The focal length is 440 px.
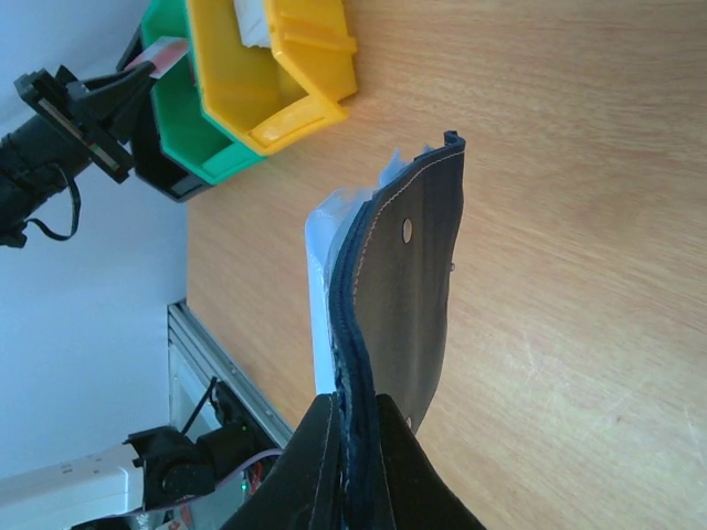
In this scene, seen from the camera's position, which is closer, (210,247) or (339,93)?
(339,93)

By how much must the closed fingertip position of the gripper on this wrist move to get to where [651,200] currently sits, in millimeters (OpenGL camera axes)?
(142, 63, -109)

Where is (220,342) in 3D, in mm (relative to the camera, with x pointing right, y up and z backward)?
(-190, -119, -635)

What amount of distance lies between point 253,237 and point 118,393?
0.498m

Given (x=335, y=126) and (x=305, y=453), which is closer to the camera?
(x=305, y=453)

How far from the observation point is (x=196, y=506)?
2.744 ft

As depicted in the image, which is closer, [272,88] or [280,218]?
[272,88]

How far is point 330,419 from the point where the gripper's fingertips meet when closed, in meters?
0.020

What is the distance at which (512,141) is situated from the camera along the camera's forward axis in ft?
0.828

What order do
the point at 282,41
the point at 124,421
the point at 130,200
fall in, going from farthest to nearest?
the point at 124,421 → the point at 130,200 → the point at 282,41

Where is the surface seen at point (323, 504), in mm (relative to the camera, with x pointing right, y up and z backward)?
(-4, -31, -56)

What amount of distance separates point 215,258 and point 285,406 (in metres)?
0.224

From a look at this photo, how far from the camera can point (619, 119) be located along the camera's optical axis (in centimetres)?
20.9

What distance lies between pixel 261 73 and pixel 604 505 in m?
0.412

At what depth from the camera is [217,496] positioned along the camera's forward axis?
74.0cm

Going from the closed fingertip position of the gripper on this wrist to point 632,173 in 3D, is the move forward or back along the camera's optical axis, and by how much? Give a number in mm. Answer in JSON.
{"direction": "forward", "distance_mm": 113}

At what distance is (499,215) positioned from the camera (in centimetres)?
26.6

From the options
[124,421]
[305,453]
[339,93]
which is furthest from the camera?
[124,421]

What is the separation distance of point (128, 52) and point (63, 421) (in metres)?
0.622

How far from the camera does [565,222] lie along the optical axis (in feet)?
0.777

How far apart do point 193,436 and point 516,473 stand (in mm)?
632

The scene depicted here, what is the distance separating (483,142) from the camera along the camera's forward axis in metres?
0.267

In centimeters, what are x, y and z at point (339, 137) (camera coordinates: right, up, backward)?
(-0.9, 10.5, -36.7)

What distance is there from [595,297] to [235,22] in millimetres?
361

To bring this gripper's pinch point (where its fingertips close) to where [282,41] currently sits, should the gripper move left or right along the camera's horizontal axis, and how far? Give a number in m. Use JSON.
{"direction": "left", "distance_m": 0.045}

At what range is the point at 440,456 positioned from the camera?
33.4 cm

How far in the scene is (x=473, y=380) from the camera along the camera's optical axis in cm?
30.0
